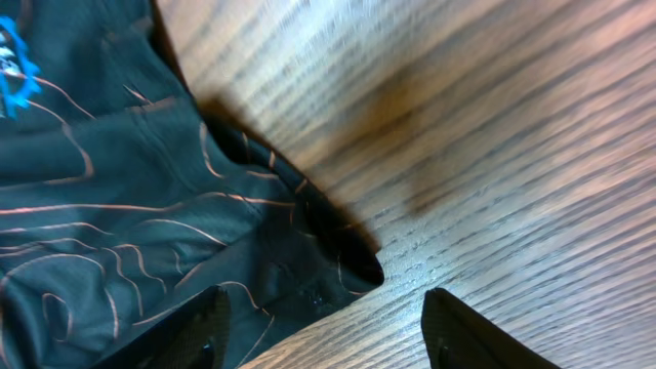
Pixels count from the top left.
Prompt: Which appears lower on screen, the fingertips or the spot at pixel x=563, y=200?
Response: the fingertips

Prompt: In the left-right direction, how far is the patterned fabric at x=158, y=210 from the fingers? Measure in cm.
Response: left 6.2 cm

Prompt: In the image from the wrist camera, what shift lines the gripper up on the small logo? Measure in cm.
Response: left 10.7 cm; up 6.0 cm

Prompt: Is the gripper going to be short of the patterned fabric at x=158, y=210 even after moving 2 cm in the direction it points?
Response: yes

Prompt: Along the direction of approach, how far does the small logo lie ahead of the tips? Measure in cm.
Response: approximately 5.1 cm

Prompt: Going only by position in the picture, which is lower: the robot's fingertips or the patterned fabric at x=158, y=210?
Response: the robot's fingertips

